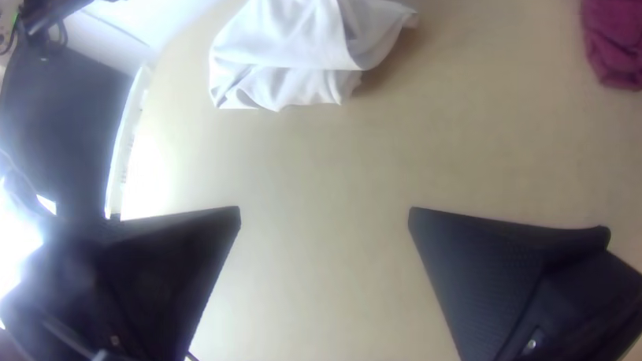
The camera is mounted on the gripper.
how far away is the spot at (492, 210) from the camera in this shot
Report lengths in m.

0.188 m from the camera.

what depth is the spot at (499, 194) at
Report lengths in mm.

187 mm, roughly.

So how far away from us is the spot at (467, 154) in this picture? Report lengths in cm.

Roughly 20.7 cm from the viewpoint.

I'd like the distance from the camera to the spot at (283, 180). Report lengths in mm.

Close to 316 mm.

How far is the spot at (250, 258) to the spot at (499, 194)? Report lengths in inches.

Around 11.2 in.

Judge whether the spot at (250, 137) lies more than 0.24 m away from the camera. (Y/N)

Y

